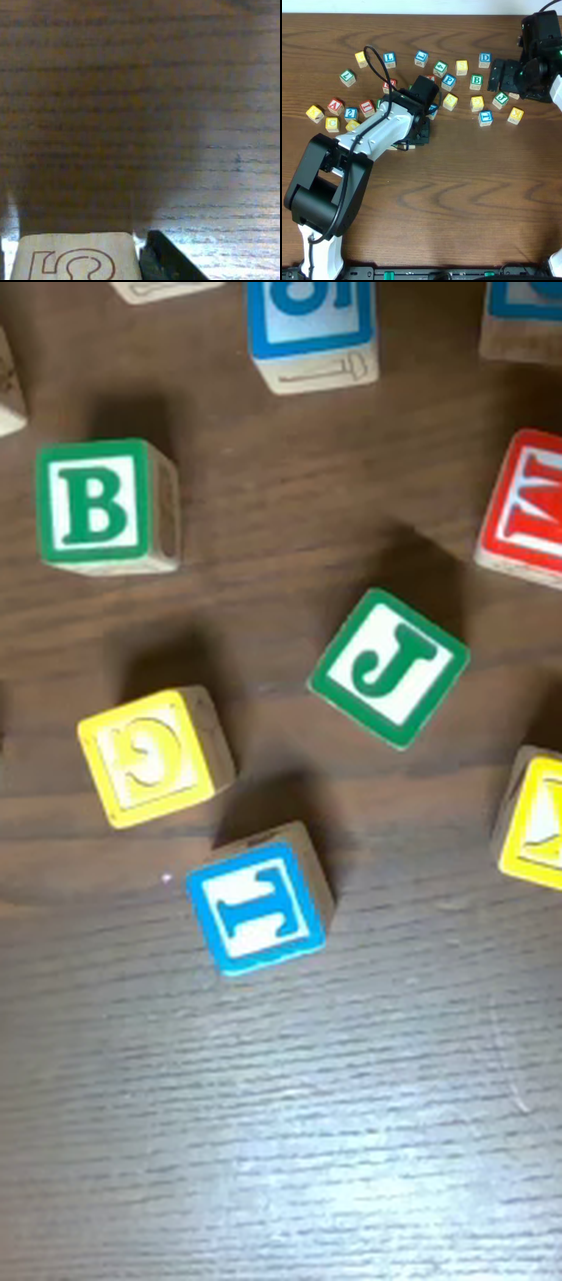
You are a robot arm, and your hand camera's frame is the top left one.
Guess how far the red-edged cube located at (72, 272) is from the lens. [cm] approx. 8.1 centimetres
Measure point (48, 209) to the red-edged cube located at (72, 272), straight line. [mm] approx. 23 millimetres
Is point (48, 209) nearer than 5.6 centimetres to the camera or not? no
